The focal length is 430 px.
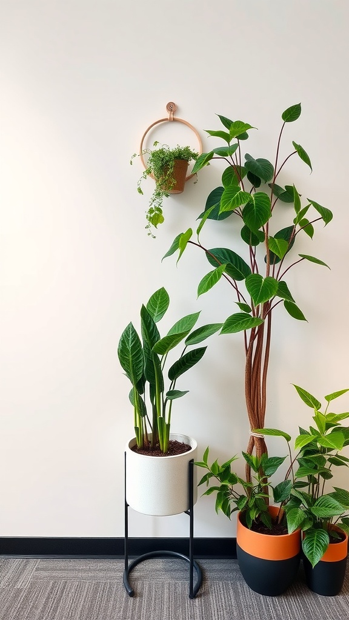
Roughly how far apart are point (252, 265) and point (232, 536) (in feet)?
3.88

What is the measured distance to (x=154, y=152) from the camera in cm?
167

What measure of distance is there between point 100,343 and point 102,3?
1.42 m

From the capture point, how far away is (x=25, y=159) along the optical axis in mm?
1829

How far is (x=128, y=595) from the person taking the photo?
1643mm

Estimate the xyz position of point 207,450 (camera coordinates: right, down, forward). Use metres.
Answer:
(0.13, 0.55, 1.68)

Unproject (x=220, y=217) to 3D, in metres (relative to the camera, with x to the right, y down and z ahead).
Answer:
(0.19, -0.37, 1.72)

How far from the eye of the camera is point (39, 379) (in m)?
1.88

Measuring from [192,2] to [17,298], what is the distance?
4.72 ft

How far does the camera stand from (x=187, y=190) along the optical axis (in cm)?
183

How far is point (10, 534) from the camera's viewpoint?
1902mm

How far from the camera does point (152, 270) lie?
1841mm

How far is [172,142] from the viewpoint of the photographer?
1815 mm

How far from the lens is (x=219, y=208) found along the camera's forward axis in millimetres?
1690

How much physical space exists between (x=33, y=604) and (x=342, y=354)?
157 centimetres

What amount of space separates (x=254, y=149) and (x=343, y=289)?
0.71 metres

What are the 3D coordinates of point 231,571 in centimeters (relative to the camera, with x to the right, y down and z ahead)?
(24, 109, 178)

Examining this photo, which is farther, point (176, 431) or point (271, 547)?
point (176, 431)

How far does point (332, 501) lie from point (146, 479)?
0.66 meters

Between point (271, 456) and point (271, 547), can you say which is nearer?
point (271, 547)
